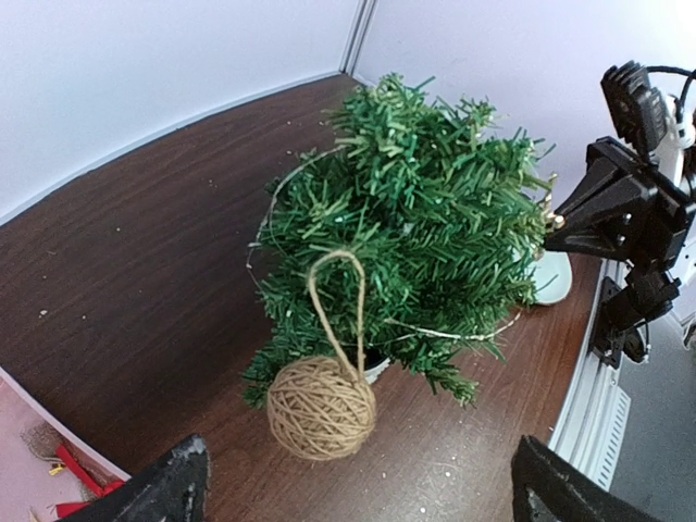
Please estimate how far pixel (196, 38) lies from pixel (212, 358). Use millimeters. 474
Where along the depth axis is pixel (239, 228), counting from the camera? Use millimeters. 435
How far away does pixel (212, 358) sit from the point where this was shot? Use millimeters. 337
